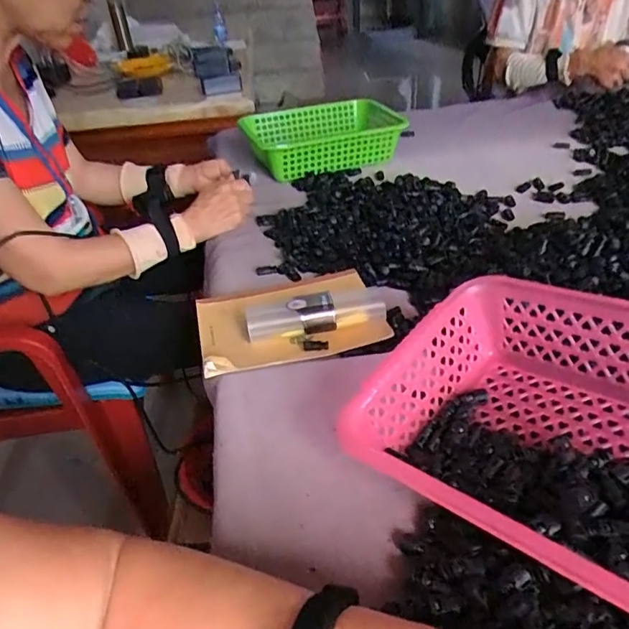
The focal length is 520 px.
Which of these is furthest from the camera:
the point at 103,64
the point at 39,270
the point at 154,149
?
the point at 103,64

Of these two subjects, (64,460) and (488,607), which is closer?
(488,607)

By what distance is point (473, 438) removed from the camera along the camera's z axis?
0.412 meters

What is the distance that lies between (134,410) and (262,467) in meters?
0.464

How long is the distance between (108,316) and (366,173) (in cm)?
52.2

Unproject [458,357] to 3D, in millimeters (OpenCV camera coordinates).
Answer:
(129, 38, 463)

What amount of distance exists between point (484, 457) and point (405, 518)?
76mm

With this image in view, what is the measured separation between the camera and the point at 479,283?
0.469m

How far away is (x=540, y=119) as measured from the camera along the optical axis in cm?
111.1

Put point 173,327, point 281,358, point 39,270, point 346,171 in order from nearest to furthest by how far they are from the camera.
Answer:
point 281,358 → point 39,270 → point 173,327 → point 346,171

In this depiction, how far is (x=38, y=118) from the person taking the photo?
32.77 inches

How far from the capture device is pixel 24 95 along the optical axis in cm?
77.7

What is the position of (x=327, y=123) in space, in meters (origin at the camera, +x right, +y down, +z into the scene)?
(0.026, -0.400, 1.079)

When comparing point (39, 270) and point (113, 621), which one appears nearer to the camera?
point (113, 621)

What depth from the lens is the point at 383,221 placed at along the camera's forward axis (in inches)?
28.40

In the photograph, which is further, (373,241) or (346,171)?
(346,171)

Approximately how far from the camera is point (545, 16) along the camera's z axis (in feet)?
3.978

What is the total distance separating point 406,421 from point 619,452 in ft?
0.516

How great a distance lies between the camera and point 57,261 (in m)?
0.646

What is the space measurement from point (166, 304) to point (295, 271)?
21.6 centimetres

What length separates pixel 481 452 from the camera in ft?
1.314

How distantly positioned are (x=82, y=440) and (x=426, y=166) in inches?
29.31

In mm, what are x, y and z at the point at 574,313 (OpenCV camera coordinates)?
(211, -1, 419)
